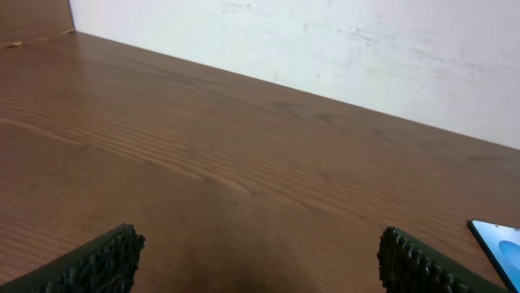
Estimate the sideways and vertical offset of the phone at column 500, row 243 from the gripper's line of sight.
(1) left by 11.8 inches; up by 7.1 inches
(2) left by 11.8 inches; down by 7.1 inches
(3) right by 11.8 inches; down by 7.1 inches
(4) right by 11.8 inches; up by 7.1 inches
(3) right by 11.8 inches; down by 7.1 inches
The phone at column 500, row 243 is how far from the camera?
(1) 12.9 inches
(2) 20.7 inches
(1) 12.9 inches
